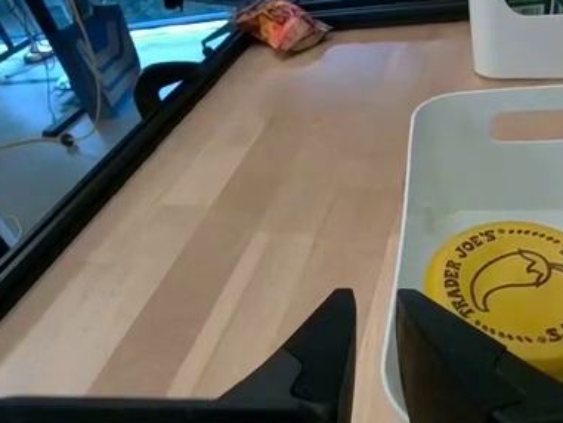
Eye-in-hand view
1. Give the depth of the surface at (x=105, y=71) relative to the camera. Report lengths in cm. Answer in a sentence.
The surface at (x=105, y=71) is at a depth of 262.2 cm.
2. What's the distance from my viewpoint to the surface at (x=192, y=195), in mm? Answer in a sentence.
Relative to the camera, the surface at (x=192, y=195) sits at a depth of 391 mm.
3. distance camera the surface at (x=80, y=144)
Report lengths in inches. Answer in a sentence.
The surface at (x=80, y=144) lies at roughly 99.2 in from the camera.
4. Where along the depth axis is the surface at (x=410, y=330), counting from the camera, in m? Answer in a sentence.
The distance from the camera to the surface at (x=410, y=330) is 0.087 m.
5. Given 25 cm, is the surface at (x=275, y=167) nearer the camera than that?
no
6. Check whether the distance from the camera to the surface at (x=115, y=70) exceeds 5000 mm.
no
